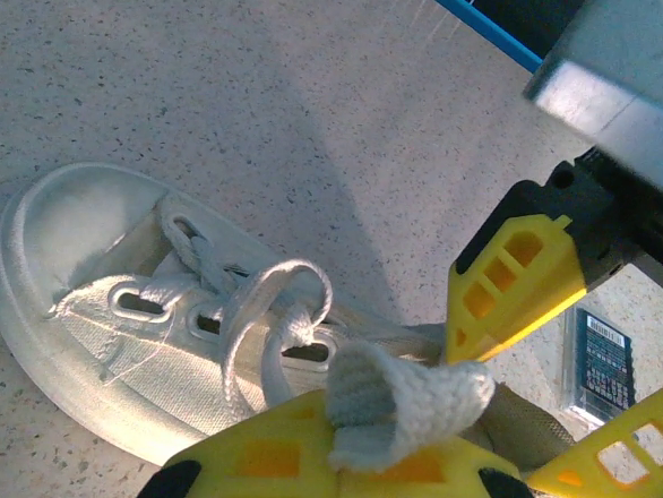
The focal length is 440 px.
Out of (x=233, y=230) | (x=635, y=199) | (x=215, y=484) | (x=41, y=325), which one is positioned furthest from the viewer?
(x=233, y=230)

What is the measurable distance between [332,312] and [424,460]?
0.09 metres

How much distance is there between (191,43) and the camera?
32.0 cm

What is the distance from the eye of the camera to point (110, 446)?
17.6cm

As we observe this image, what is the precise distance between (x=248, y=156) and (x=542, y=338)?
0.23 m

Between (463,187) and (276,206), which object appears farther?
(463,187)

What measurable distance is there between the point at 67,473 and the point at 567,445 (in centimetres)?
17.9

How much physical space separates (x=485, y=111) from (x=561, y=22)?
0.23 m

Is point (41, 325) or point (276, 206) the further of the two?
point (276, 206)

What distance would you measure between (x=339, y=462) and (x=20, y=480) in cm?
16.1

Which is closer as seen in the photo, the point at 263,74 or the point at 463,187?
the point at 263,74

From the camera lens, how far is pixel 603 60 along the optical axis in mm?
71

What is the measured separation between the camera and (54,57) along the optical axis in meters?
0.27

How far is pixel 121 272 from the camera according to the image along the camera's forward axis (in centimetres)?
16.4

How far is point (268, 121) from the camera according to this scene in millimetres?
309

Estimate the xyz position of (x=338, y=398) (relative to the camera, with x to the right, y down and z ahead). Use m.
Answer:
(0.001, 0.024, 0.070)

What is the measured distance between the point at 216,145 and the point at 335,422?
0.24 metres

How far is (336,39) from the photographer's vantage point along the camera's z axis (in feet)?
1.31

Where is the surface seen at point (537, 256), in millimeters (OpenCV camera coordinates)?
(63, 2, 134)

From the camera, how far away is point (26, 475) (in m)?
0.16

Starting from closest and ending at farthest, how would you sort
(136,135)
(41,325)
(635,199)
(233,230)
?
(635,199)
(41,325)
(233,230)
(136,135)

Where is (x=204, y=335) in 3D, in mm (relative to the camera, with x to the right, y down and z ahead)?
(-45, 30, 154)

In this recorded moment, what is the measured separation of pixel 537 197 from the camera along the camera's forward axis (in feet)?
0.45
